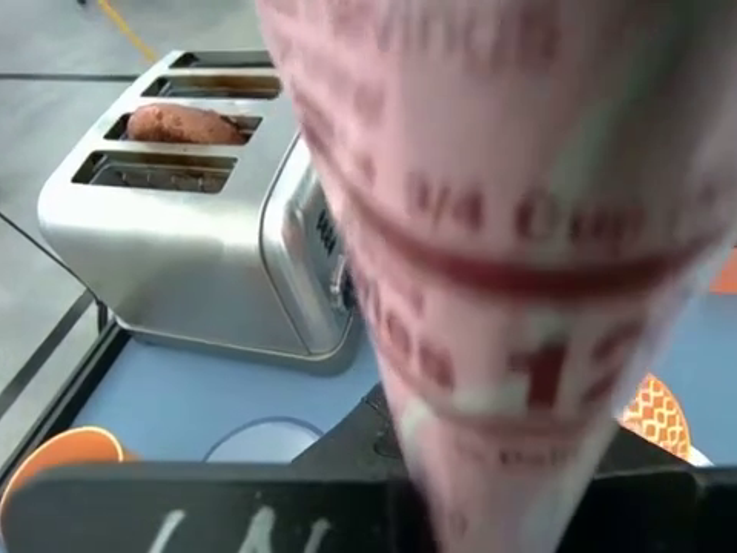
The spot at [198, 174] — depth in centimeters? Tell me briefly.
Somewhere near 38.3 cm.
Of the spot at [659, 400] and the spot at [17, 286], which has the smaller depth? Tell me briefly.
The spot at [659, 400] is the nearer one.
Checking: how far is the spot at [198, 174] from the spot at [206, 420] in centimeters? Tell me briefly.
Somewhere around 22.0 cm.
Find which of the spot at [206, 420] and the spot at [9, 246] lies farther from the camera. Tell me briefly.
The spot at [9, 246] lies farther out.
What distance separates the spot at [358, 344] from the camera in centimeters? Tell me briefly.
The spot at [358, 344] sits about 46.1 cm away.
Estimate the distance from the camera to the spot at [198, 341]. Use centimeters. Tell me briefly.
Maybe 48.6 cm.
